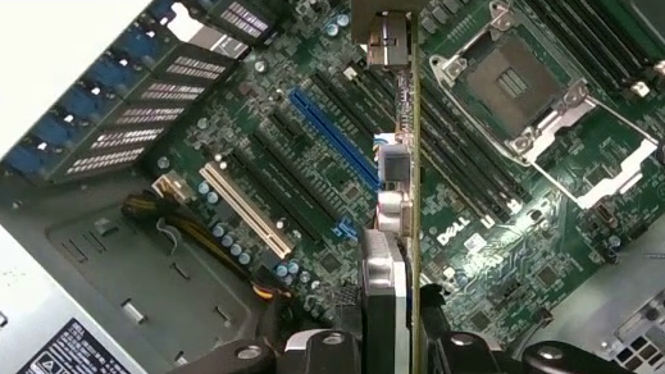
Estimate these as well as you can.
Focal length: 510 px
the square chip socket grip opening - 48 millimetres
distance camera to the square chip socket - 352 millimetres
